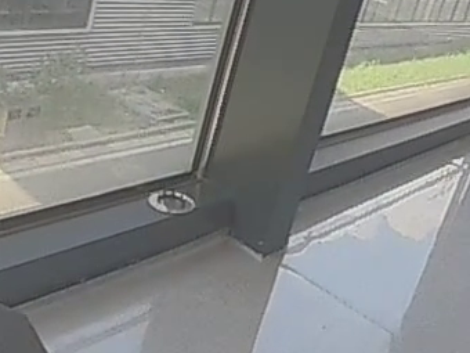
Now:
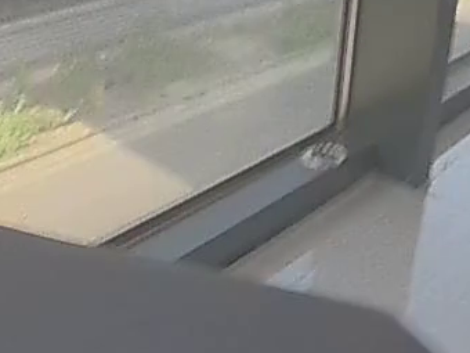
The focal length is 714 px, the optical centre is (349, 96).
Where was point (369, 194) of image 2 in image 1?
[215, 252]
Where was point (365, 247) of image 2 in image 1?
[202, 307]
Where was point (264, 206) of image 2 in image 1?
[94, 244]
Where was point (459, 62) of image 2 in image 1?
[338, 136]
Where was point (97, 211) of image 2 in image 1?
out of view
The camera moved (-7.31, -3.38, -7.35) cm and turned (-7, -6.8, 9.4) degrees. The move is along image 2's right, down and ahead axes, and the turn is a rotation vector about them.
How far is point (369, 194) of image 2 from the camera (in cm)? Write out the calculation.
Match in image 1: (215, 252)
Lens distortion: small
With the camera's turn undone = (215, 252) rotated by (7, 6.8, -9.4) degrees = (322, 174)
Disparity in x = 322 - 369 = -47 px
Pixels from centre = 322 - 349 = -27 px
Depth = (focal length * move right - pixels from centre * move ahead) / disparity = (714 * (-7.31) - (-27) * (-7.35)) / (-47) = (-5219.34 - 198.45) / (-47) = -5417.79 / (-47) = 115.3 cm
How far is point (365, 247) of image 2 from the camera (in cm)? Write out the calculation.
Match in image 1: (202, 307)
Lens distortion: too large to triangulate
Depth ≈ 103.6 cm
